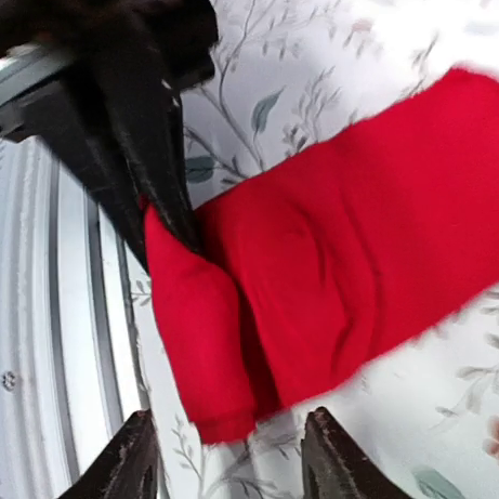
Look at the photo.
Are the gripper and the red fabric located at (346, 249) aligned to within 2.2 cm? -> No
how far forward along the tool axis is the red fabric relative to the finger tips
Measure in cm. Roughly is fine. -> 5 cm
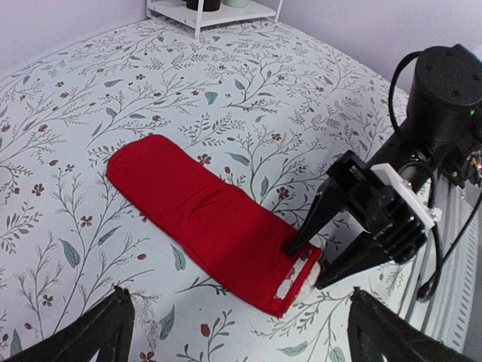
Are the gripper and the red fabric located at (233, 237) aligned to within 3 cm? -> No
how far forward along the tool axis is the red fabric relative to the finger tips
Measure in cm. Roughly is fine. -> 12 cm
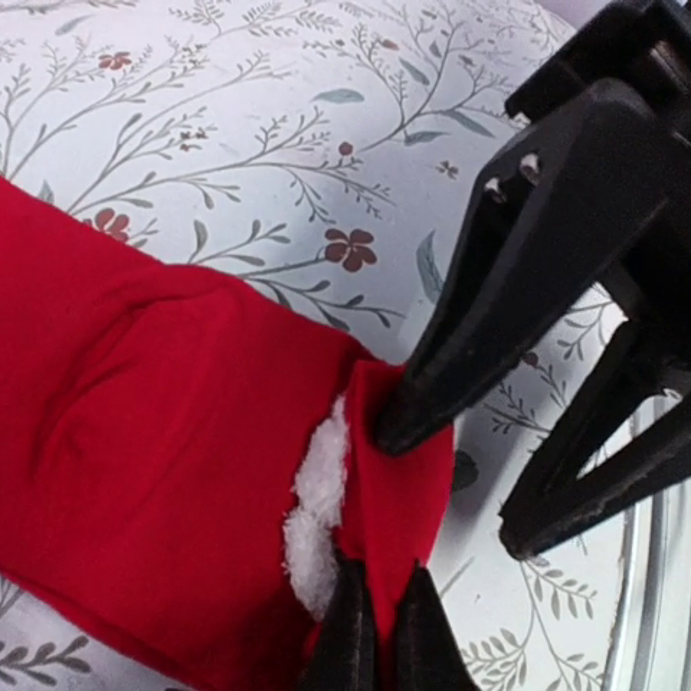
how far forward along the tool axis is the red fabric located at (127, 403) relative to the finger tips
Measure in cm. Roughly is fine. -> 2 cm
